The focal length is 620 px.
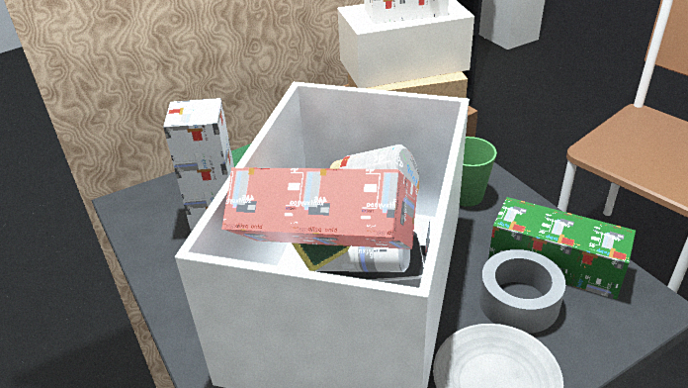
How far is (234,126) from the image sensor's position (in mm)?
1304

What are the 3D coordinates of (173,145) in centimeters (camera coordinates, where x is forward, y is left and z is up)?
(89.0, 24.2, 6.9)

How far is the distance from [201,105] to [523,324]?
0.547 meters

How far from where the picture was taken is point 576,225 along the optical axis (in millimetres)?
867

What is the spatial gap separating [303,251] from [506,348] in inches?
11.40

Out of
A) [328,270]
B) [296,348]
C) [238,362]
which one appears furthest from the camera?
[328,270]

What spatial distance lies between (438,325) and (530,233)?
184 millimetres

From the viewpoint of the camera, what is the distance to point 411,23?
3.293ft

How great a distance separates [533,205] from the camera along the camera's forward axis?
905mm

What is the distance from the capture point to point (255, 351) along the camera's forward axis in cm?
70.7

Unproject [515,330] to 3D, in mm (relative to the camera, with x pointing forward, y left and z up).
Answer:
(787, -221, -175)

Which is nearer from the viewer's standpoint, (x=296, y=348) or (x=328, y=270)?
(x=296, y=348)

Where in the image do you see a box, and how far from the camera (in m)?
(566, 243), 0.837 m

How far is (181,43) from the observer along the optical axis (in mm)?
1151

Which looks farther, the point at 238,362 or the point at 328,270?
the point at 328,270

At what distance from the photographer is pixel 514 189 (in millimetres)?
1052

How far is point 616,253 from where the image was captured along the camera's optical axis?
0.818 m

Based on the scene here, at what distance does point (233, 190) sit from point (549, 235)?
44.4 cm
